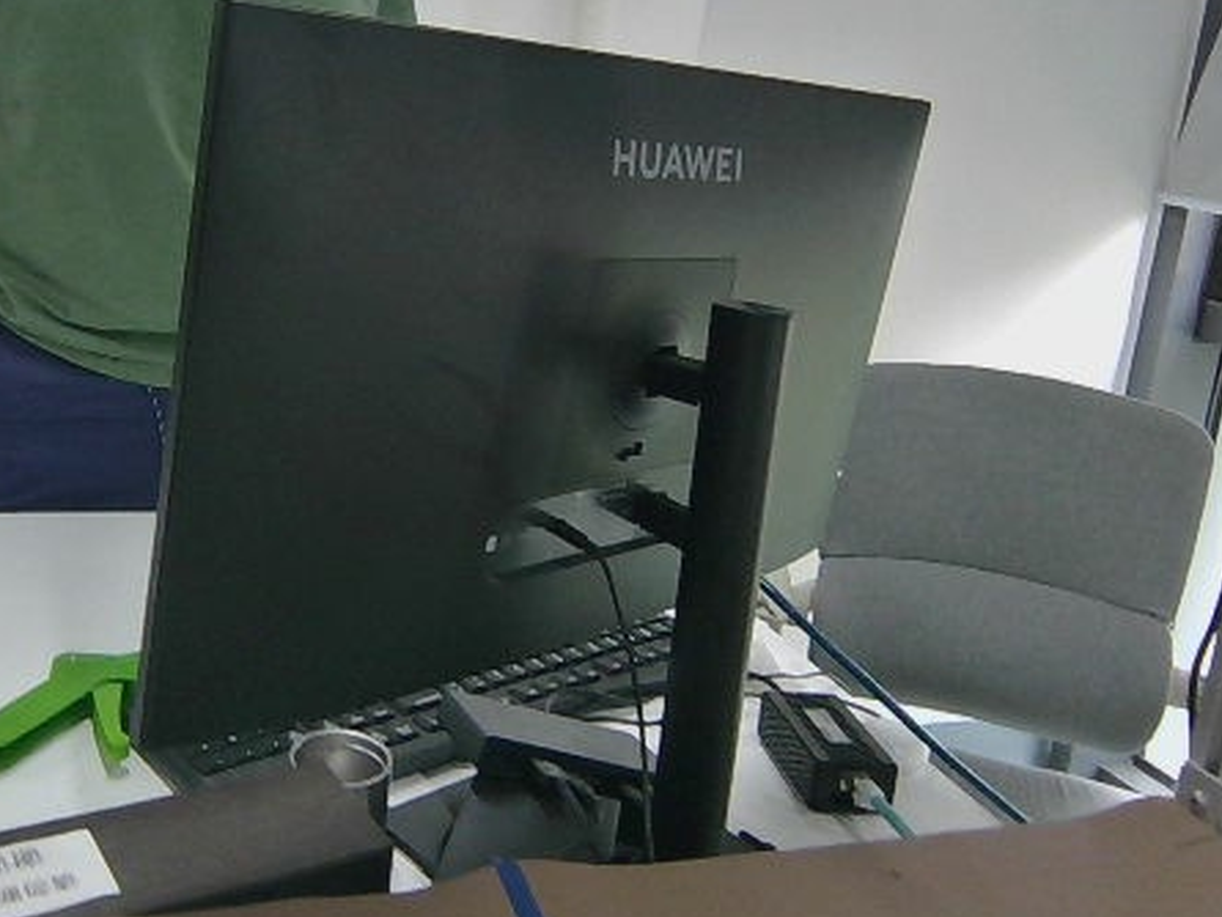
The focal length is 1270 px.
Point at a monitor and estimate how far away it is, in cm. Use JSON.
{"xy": [451, 237], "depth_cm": 55.9}
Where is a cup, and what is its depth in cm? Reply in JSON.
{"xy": [355, 756], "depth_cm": 71.5}
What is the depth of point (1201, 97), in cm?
209.6
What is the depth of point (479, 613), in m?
0.641
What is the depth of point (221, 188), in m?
0.482
